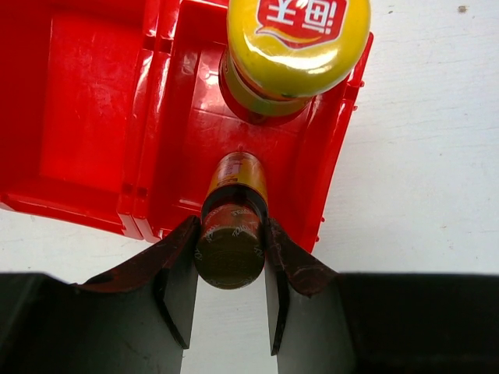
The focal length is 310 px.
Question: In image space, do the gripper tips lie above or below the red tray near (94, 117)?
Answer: In the frame, the gripper tips are below the red tray near (94, 117).

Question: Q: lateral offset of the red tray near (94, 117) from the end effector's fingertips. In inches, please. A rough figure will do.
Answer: About 5 inches left.

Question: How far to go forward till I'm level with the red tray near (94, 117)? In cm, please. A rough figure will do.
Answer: About 13 centimetres, forward only.

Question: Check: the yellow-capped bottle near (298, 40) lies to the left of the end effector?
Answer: no

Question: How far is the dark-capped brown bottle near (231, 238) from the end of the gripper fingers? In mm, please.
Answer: The fingertips are 32 millimetres from the dark-capped brown bottle near (231, 238).

